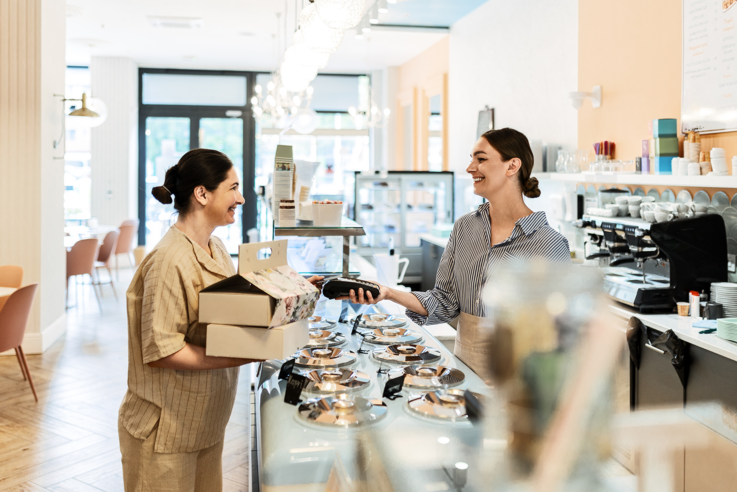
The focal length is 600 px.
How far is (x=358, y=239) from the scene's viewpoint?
8133mm

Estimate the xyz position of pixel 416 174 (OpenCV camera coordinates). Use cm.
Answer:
(64, -95, 794)

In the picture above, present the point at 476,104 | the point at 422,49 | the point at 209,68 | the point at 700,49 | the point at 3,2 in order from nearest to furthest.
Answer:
the point at 700,49 < the point at 3,2 < the point at 476,104 < the point at 422,49 < the point at 209,68

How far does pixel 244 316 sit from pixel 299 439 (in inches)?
13.3

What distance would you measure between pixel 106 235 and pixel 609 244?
665cm

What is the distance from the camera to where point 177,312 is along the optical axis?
62.5 inches

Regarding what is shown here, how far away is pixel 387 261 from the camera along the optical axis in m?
3.63

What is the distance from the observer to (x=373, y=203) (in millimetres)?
8062

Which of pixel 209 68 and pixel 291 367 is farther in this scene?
pixel 209 68

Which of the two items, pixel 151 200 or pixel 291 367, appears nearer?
pixel 291 367

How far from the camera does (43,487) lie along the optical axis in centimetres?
308

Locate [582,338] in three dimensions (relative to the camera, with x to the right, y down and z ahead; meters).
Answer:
(0.19, 0.08, 0.54)

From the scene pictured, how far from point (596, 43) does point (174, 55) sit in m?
7.89

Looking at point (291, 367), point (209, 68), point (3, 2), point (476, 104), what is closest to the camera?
point (291, 367)

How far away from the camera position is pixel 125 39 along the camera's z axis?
30.2 feet

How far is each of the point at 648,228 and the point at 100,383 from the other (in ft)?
13.4

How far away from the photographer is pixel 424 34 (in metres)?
8.57

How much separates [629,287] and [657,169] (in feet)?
2.87

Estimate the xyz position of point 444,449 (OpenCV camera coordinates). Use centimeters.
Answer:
(15, 40, 118)

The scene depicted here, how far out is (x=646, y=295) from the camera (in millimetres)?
3059

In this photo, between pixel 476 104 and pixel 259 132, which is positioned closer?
pixel 476 104

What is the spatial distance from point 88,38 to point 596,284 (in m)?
10.2

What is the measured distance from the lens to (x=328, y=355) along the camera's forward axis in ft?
6.01
